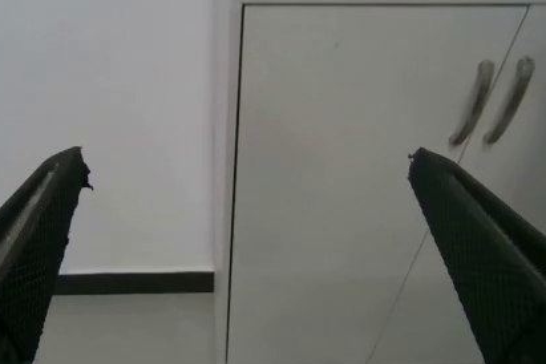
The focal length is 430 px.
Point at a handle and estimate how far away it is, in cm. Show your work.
Pixel: (525, 71)
Opposite edges: (491, 144), (530, 58)
Apparent size = √((530 - 491)² + (144 - 58)²) = 94 px
Physical size ≈ 7.8 cm
Distance = focal length × physical size / apparent size = 430 × 7.8 / 94 = 35.7 cm
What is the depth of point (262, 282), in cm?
50.1
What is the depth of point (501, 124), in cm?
37.2
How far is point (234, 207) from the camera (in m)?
0.42
